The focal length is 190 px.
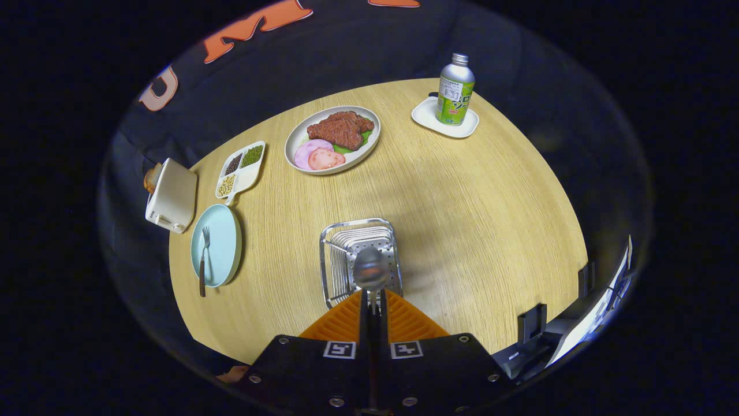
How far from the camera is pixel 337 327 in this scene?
8.6 centimetres

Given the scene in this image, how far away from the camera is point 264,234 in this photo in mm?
307

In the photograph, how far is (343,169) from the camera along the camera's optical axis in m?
0.313

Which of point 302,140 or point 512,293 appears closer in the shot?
point 512,293

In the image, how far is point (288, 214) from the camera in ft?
1.026

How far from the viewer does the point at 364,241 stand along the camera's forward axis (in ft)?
0.868

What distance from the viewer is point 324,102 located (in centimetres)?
44.1

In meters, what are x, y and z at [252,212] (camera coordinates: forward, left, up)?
(0.330, 0.252, 0.006)

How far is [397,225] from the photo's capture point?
0.913 feet

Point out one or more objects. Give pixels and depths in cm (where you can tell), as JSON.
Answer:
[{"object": "blue plate", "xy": [221, 242], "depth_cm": 31.0}, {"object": "fork", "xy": [204, 257]}, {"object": "wire holder", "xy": [339, 267]}]

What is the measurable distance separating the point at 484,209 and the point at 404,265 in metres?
0.162

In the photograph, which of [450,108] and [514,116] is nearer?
[450,108]

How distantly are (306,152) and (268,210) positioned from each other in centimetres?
14.9

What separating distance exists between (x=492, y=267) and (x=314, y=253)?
0.274m

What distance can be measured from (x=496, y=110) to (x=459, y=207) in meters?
0.364

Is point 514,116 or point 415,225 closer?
point 415,225

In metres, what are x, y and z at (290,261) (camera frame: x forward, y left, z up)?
(0.282, 0.139, -0.087)

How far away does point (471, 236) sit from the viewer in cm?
25.6
